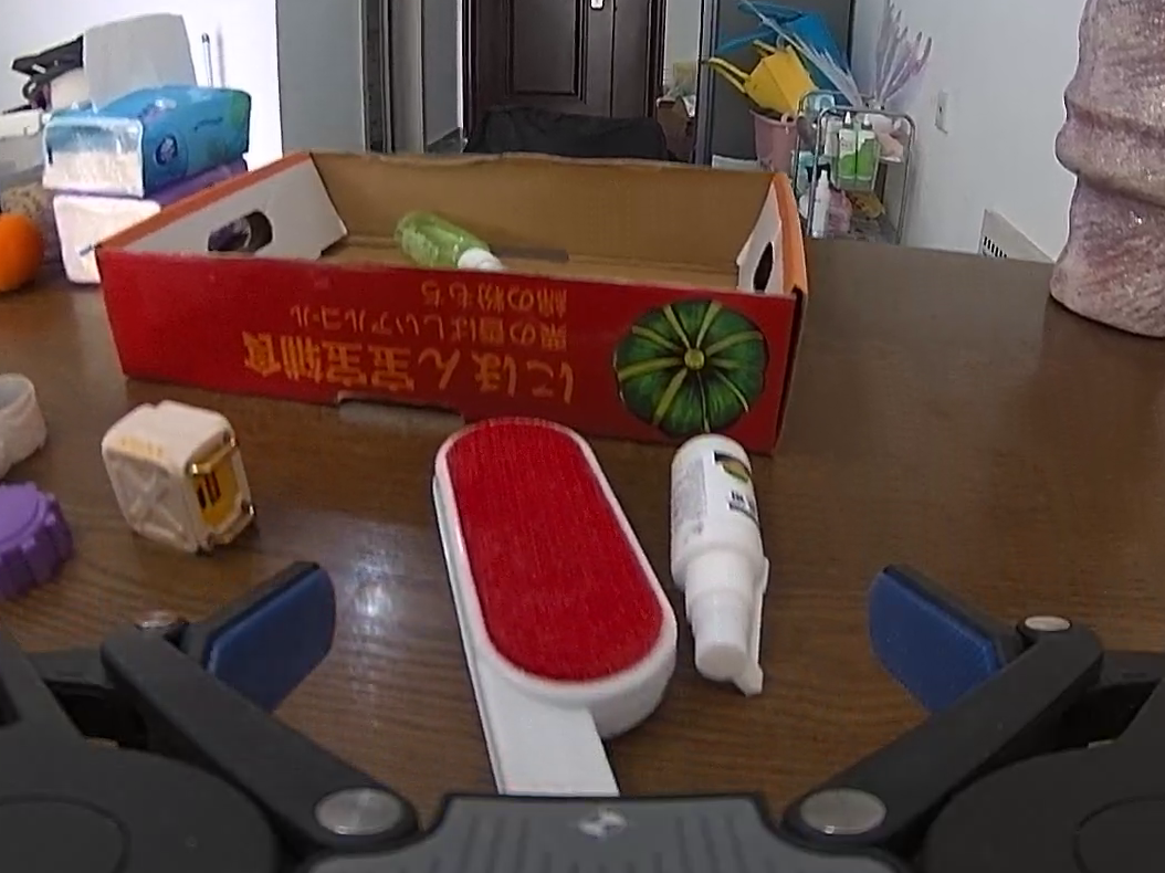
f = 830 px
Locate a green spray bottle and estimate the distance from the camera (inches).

(443,240), 19.4 in

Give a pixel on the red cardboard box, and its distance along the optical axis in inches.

(449,343), 13.0 in

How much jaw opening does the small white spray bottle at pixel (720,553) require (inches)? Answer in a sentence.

Edge to edge, the small white spray bottle at pixel (720,553) spans 1.2 in.

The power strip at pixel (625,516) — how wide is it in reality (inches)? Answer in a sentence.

I can't see the power strip here.

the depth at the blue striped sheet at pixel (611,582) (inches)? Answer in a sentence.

I can't find the blue striped sheet in this picture.

